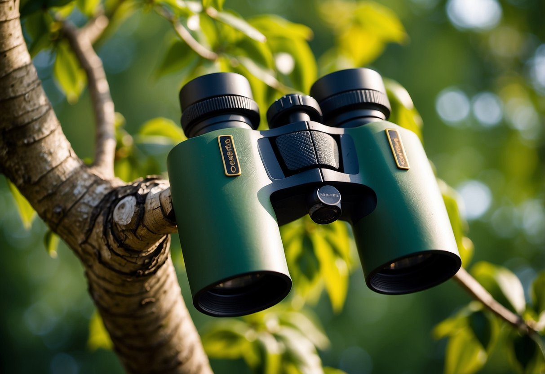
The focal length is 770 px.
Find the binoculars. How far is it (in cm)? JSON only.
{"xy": [302, 181], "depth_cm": 37.2}
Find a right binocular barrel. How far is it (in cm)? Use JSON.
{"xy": [397, 188], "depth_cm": 37.2}
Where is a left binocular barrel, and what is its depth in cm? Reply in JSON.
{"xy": [226, 200], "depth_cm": 34.5}
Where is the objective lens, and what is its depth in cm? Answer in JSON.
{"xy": [238, 282], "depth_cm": 37.3}
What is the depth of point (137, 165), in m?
0.535
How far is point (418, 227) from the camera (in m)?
0.361
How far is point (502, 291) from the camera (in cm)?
49.6
